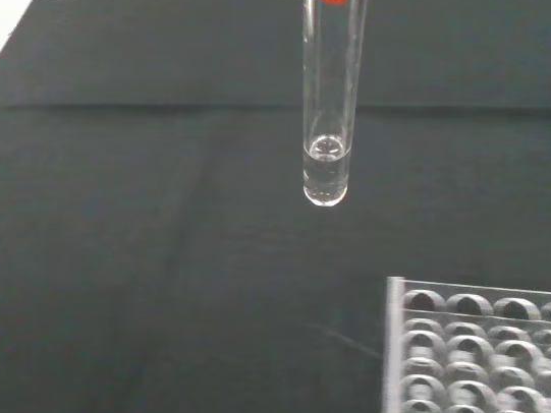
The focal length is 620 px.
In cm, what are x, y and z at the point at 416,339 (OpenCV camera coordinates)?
(8.4, 8.0, 37.2)

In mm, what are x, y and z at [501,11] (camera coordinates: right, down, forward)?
(208, -180, 576)

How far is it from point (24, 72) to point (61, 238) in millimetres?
223

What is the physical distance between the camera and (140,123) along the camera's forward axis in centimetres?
56.4

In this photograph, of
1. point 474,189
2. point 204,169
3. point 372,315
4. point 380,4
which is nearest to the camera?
point 372,315

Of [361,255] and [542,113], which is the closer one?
[361,255]

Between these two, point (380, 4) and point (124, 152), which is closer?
point (124, 152)

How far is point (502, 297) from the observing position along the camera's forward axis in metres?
0.349

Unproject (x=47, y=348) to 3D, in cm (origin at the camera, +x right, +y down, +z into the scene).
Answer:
(-16.1, 10.1, 44.5)

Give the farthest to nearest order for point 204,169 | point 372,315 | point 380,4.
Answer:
1. point 380,4
2. point 204,169
3. point 372,315

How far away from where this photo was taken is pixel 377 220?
463mm

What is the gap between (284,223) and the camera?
475mm

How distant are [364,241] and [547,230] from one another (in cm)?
12.6

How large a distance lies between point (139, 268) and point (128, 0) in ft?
1.131

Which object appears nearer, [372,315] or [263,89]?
[372,315]

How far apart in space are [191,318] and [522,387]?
218 millimetres

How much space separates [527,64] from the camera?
532 millimetres

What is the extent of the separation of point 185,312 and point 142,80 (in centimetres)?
25.9

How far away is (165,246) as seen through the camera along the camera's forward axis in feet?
1.575

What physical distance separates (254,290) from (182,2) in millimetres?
361

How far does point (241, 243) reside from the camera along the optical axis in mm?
470

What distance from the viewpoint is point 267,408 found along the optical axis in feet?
1.293

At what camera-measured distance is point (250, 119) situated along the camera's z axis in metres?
0.546
